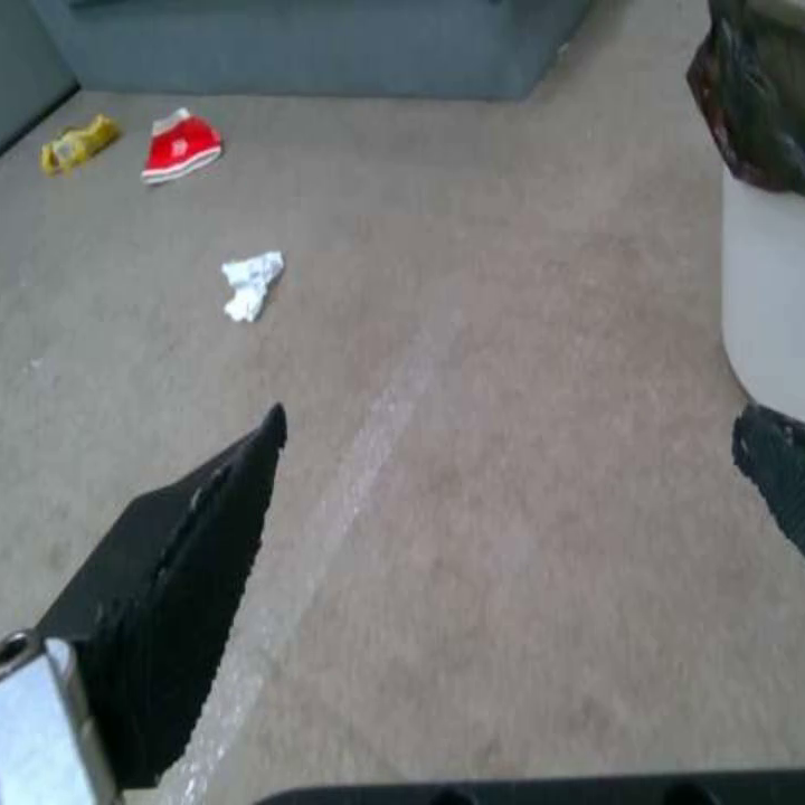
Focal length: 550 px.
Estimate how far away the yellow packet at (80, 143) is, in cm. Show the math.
True size ≈ 19.5 cm
Endpoints: (41, 165), (116, 124)
Apparent size = √((116 - 41)² + (165 - 124)²) = 85 px
Distance = focal length · true size / apparent size = 550 · 19.5 / 85 = 126.2 cm
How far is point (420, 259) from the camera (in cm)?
71.7
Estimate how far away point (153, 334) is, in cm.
79.6
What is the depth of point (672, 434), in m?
0.48
